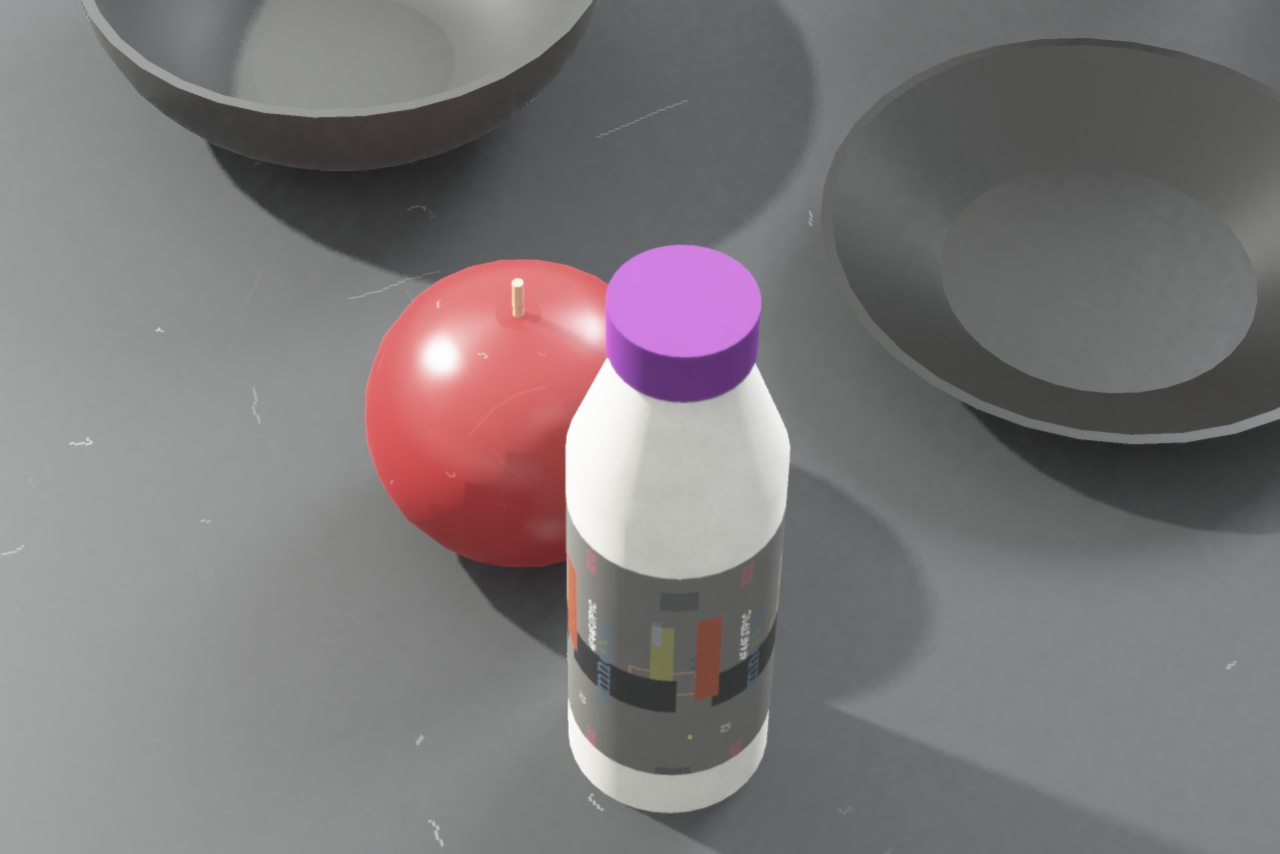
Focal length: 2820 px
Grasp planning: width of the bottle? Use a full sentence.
The bottle measures 0.044 meters across.
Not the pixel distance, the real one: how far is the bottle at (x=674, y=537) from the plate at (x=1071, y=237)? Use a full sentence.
distance from the bottle at (x=674, y=537) to the plate at (x=1071, y=237) is roughly 0.232 meters
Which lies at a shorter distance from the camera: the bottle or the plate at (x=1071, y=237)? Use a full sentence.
Of the two, the bottle and the plate at (x=1071, y=237), the one nearest the camera is the bottle.
